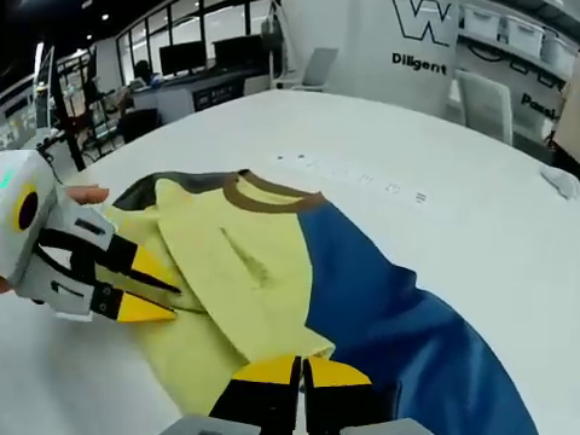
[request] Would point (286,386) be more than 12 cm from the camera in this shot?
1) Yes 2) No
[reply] 2
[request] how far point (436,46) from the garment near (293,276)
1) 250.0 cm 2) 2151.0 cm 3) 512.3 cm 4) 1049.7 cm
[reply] 1
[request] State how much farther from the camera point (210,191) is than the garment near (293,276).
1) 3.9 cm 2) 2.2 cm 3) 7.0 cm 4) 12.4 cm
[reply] 4
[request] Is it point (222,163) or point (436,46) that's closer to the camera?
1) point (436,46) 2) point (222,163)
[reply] 2
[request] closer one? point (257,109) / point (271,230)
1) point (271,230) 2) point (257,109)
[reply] 1
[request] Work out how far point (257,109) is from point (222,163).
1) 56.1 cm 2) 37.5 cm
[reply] 2
